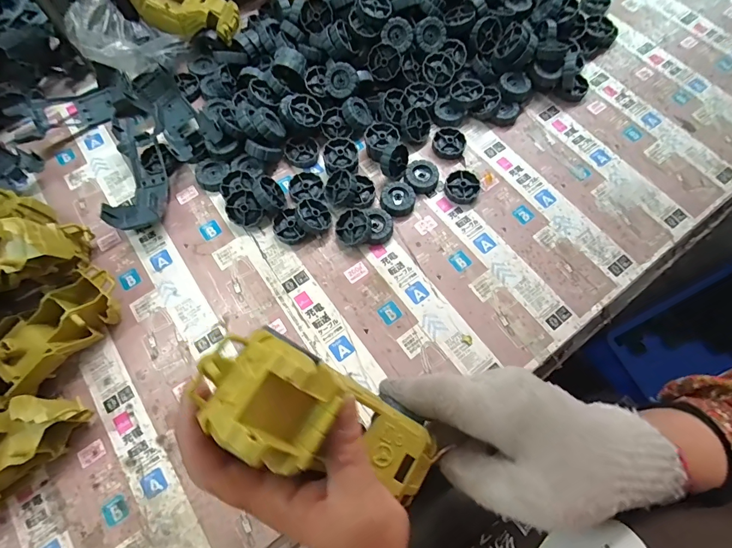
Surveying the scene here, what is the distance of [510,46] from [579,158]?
15.9 centimetres

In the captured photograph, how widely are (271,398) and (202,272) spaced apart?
255 mm

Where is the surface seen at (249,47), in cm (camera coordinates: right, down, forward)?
(-14.5, -28.1, 47.7)

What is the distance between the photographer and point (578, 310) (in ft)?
1.294

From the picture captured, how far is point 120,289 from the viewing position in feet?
1.313

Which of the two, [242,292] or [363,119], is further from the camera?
[363,119]

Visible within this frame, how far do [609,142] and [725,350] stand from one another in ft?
3.364

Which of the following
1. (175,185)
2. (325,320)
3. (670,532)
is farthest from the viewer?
(175,185)

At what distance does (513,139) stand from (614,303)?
0.223m

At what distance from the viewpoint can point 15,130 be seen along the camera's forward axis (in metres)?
0.471

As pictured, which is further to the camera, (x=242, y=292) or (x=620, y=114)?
(x=620, y=114)

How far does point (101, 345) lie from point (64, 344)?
0.119 ft

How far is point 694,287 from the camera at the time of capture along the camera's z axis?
1.101m

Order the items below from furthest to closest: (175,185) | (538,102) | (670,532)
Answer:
(538,102) > (175,185) > (670,532)

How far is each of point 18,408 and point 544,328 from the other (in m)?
0.471

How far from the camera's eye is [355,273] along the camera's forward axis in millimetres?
406

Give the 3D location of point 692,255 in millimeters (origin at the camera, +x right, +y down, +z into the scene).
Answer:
(886, -51, 1049)

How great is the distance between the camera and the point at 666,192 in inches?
17.16

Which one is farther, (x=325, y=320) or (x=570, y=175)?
(x=570, y=175)

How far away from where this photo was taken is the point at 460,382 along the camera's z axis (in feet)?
0.831

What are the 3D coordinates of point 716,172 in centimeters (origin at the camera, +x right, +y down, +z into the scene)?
(40.0, -11.6, 44.1)

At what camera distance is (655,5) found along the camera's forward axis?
54.3 centimetres

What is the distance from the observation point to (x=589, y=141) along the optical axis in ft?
1.531
